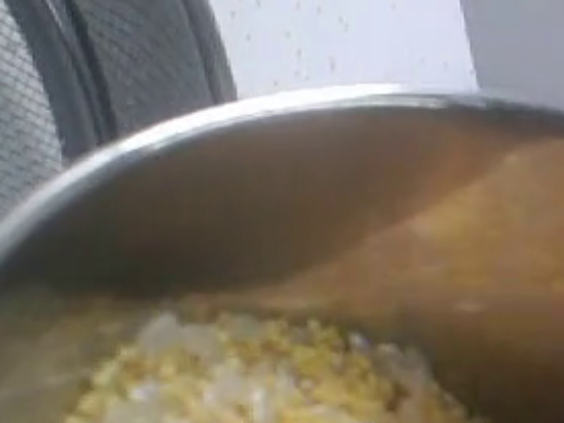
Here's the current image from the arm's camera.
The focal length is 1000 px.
**Estimate the distance that separates the spot at (266, 41) and the spot at (303, 164). In m, please.**
0.234m

**How far back from the lens is the spot at (409, 129)? In m, please.**
0.108m

**At what distance from the camera does the spot at (562, 50) appear? In m, please.**
0.844m

**Depth estimate for the spot at (297, 256), please. In m, please.**
0.115m

**what depth is the spot at (360, 135) at
In m, please.**
0.108m

